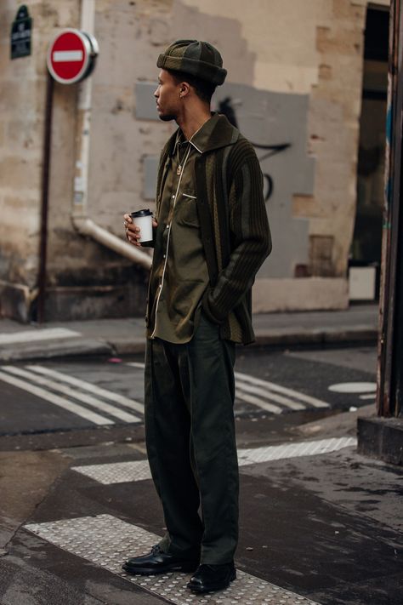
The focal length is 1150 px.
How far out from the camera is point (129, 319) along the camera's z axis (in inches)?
531

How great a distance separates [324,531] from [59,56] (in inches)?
321

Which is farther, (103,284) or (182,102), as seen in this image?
(103,284)

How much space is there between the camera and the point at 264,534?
17.6ft

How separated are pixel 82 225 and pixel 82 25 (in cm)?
222

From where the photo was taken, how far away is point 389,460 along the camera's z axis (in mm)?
6621

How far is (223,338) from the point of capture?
449 centimetres

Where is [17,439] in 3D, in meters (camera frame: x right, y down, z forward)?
(-1.24, 0.92, 7.74)

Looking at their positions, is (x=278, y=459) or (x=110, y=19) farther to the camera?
(x=110, y=19)

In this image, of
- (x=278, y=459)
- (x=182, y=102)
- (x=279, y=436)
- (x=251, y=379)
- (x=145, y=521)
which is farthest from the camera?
(x=251, y=379)

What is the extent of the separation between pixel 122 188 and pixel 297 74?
2.90 m

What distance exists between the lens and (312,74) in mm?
14609

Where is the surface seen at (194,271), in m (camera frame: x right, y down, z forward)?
(-0.03, -0.12, 4.47)

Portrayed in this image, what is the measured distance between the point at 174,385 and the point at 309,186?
1043 cm

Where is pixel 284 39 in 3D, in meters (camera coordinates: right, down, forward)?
(1.04, -3.29, 14.33)

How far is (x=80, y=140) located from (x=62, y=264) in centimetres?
141

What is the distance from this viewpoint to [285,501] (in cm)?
593

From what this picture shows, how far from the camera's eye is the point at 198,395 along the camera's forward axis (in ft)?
14.6

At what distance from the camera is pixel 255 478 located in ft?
20.9

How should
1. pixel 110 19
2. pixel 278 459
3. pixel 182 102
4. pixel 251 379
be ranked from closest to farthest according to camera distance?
pixel 182 102
pixel 278 459
pixel 251 379
pixel 110 19

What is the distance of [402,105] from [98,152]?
6.96 meters

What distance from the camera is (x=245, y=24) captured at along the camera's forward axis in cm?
1398

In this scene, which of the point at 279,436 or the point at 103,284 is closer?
the point at 279,436
